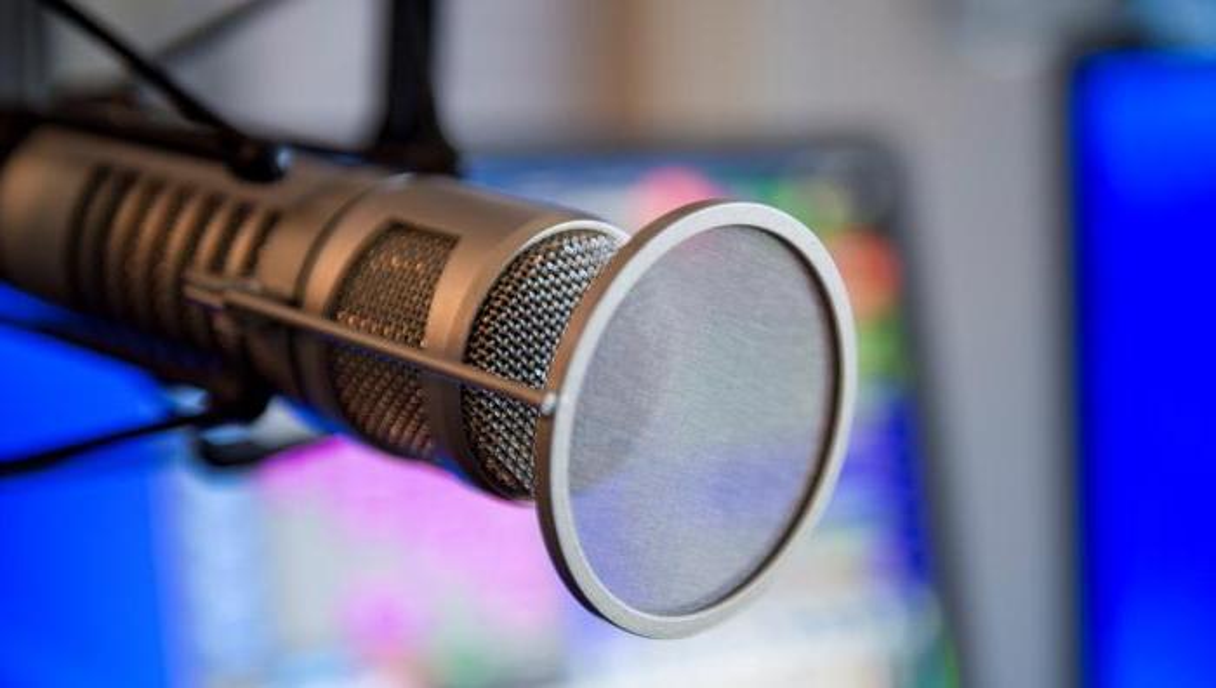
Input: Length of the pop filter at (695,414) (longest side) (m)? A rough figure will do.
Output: 0.10m
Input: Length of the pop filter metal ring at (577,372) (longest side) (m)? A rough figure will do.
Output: 0.10m
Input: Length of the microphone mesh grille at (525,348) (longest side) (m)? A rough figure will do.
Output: 0.06m
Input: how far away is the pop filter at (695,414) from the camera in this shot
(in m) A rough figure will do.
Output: 0.55m
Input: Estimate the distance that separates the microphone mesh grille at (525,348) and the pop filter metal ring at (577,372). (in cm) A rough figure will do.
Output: 5cm
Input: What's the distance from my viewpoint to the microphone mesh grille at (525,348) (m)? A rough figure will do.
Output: 0.55m
